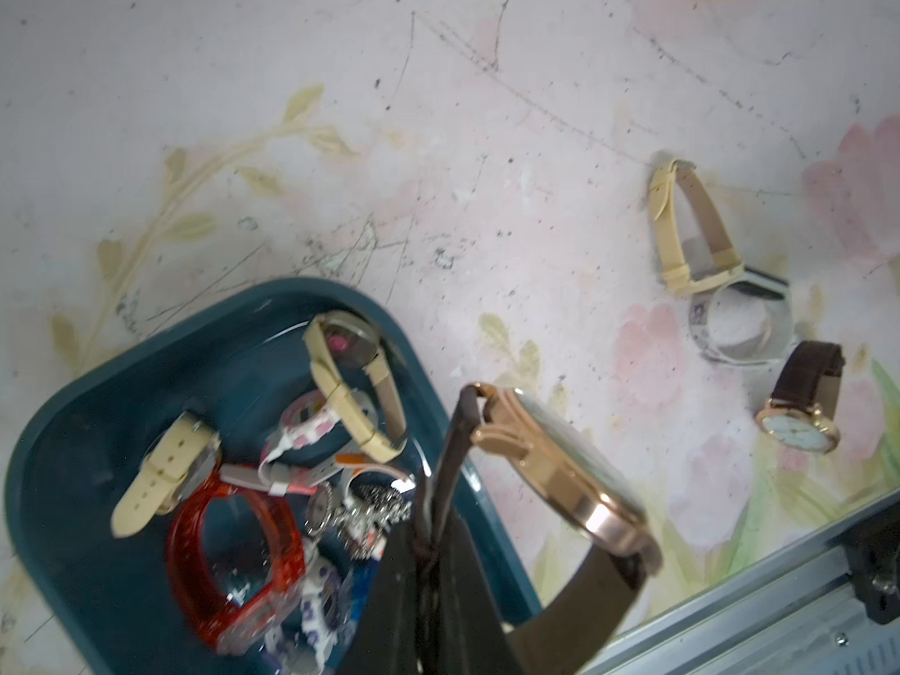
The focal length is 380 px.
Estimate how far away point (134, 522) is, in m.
0.157
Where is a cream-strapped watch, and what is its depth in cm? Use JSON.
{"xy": [675, 172], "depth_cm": 23.3}
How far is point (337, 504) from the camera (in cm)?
19.4
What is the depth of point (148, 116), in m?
0.197
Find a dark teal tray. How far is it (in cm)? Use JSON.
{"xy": [225, 367], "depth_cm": 20.5}
